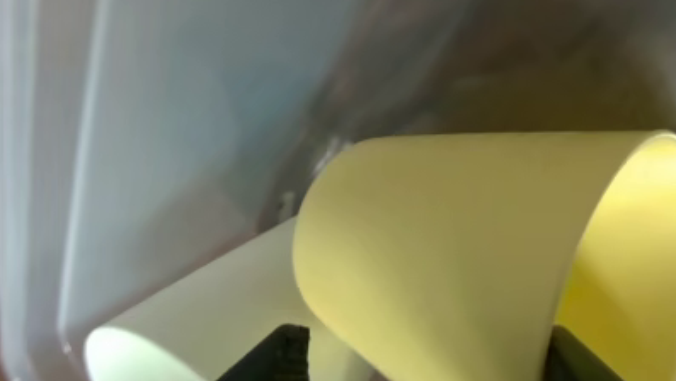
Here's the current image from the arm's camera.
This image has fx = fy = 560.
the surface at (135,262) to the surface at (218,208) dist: 68 millimetres
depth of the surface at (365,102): 185 millimetres
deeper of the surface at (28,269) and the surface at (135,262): the surface at (135,262)
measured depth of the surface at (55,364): 192 millimetres
